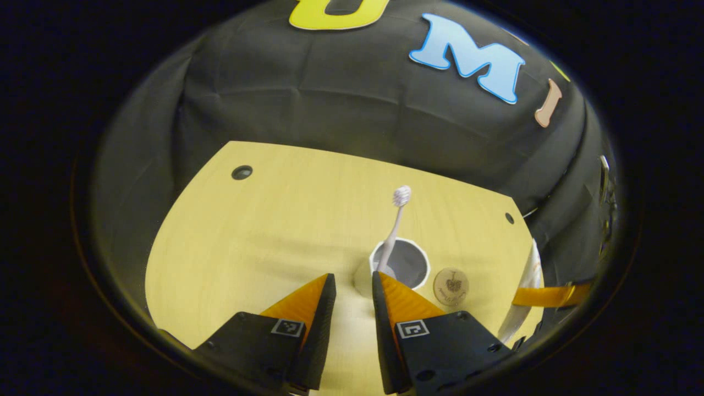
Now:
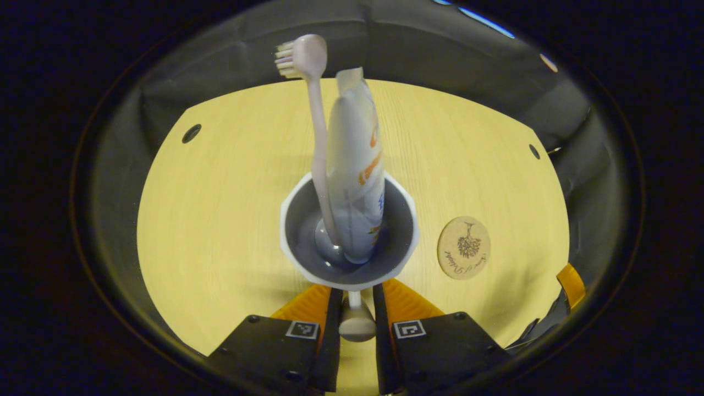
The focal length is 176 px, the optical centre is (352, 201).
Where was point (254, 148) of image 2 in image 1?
[308, 214]
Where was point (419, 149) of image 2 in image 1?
[421, 224]
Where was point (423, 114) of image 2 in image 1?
[425, 195]
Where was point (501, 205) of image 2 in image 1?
[476, 259]
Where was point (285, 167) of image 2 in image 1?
[335, 233]
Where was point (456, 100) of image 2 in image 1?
[450, 179]
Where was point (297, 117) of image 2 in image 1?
[339, 194]
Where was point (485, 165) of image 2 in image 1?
[466, 231]
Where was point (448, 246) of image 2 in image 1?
[440, 284]
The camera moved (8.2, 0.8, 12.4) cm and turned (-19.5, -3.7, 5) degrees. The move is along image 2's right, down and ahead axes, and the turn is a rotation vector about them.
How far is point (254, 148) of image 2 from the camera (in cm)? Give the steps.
Match in image 1: (308, 214)
Lens distortion: too large to triangulate
Estimated depth ≈ 23.2 cm
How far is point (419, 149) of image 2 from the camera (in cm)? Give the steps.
Match in image 1: (421, 224)
Lens distortion: too large to triangulate
Estimated depth ≈ 26.2 cm
